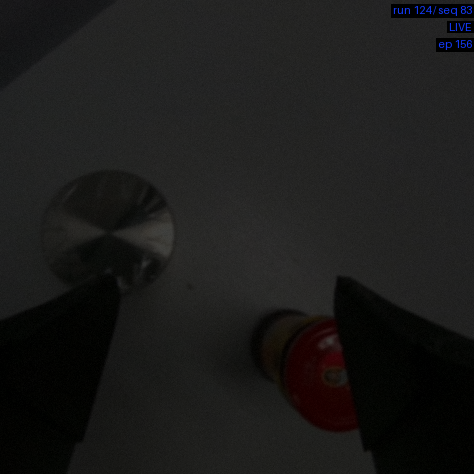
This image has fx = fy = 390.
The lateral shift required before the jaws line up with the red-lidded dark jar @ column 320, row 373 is 2 inches right.
